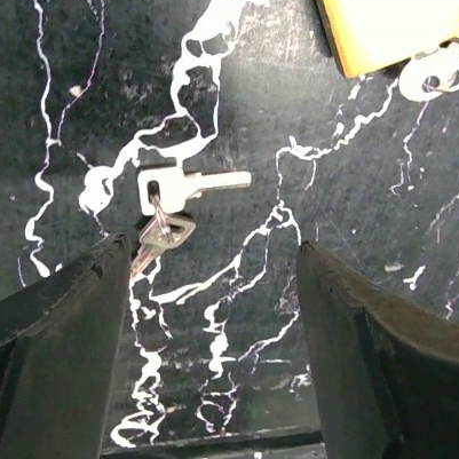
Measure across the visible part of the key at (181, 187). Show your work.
True size ≈ 4.1 cm
Endpoints: (140, 193), (251, 177)
Size in the image = √((251 - 140)² + (193 - 177)²) = 112 px
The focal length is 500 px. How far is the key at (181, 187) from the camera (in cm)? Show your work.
Depth = focal length × true size / size in the image = 500 × 4.1 / 112 = 18.3 cm
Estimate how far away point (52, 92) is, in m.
0.149
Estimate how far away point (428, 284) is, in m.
0.247
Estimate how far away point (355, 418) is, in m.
0.088
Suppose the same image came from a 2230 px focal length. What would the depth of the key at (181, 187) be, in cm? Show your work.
Depth = focal length × true size / size in the image = 2230 × 4.1 / 112 = 81.6 cm
